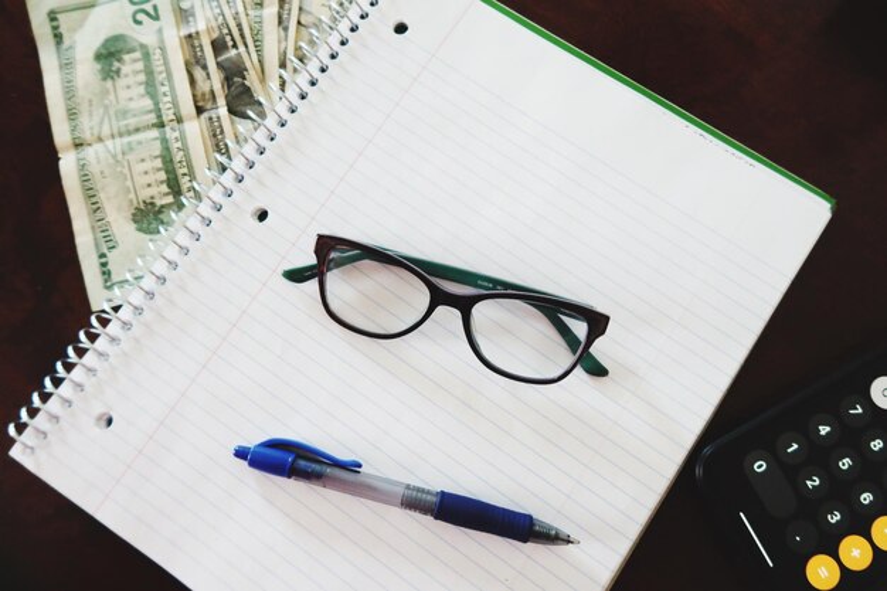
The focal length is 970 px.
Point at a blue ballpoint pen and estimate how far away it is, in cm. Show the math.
Position in the image: (396, 491)
Edges: (234, 448), (577, 542)
Span in pixels = sqrt((577 - 234)^2 + (542 - 448)^2) = 356 px
Physical span ≈ 14.1 cm
Depth = focal length * physical span / span in pixels = 970 * 14.1 / 356 = 38.4 cm
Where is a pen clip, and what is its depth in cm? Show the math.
Position in the image: (311, 452)
Edges: (262, 441), (362, 466)
Span in pixels = sqrt((362 - 262)^2 + (466 - 441)^2) = 103 px
Physical span ≈ 4.1 cm
Depth = focal length * physical span / span in pixels = 970 * 4.1 / 103 = 38.6 cm
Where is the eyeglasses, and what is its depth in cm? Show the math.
Position in the image: (485, 311)
Edges: (284, 271), (607, 370)
Span in pixels = sqrt((607 - 284)^2 + (370 - 271)^2) = 338 px
Physical span ≈ 14.2 cm
Depth = focal length * physical span / span in pixels = 970 * 14.2 / 338 = 40.8 cm
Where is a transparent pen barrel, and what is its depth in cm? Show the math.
Position in the image: (379, 489)
Edges: (311, 479), (434, 503)
Span in pixels = sqrt((434 - 311)^2 + (503 - 479)^2) = 125 px
Physical span ≈ 5.0 cm
Depth = focal length * physical span / span in pixels = 970 * 5.0 / 125 = 38.8 cm
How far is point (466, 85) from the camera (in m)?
0.424
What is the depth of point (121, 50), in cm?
46.9
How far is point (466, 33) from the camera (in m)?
0.426
